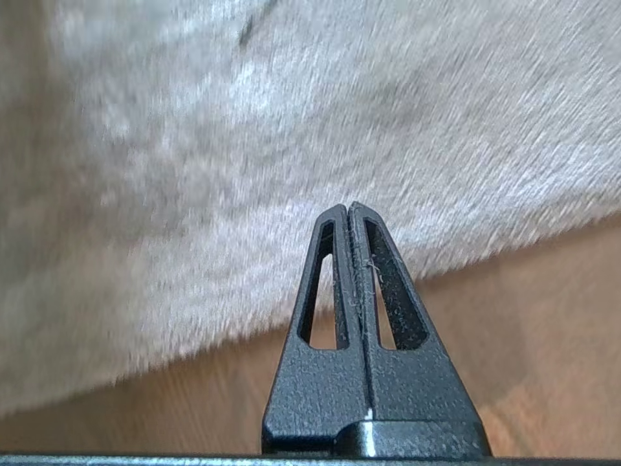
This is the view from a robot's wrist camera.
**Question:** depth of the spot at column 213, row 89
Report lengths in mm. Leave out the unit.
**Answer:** 368

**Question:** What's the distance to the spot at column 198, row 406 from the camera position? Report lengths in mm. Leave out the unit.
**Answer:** 416

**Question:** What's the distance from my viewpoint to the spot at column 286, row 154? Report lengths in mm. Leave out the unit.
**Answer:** 363

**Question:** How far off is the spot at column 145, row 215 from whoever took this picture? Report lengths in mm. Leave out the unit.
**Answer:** 392

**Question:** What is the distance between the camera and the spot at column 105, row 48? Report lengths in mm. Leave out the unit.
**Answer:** 380

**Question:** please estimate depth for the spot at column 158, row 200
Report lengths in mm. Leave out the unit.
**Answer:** 388

